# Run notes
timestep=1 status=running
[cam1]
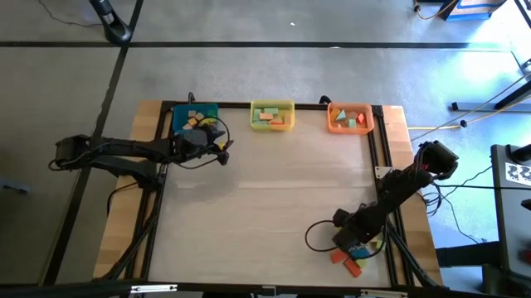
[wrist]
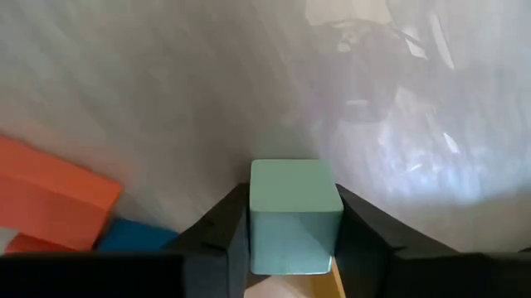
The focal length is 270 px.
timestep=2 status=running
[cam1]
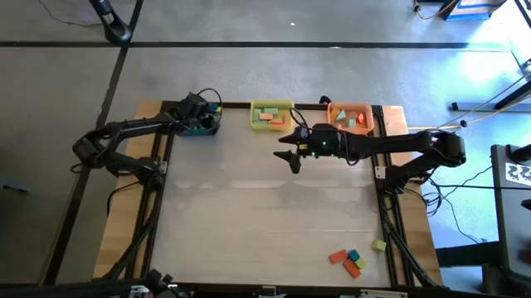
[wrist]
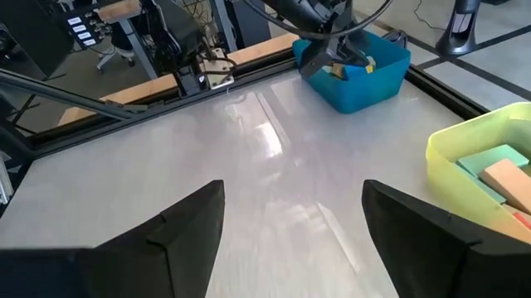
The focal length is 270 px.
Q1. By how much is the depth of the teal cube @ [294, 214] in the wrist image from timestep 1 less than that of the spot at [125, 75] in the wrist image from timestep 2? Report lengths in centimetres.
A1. 268.9 cm

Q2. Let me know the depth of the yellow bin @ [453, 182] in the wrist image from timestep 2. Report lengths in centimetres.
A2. about 26.0 cm

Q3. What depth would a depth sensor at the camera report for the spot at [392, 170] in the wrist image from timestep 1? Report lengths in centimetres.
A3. about 11.1 cm

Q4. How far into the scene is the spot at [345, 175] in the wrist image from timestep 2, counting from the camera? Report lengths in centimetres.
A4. about 34.9 cm

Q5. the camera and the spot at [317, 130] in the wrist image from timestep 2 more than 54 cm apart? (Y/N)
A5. N

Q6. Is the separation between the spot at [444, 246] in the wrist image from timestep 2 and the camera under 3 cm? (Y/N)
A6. N

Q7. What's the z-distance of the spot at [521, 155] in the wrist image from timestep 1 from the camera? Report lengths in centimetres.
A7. about 10.8 cm

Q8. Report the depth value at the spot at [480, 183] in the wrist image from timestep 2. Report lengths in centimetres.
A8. about 28.0 cm

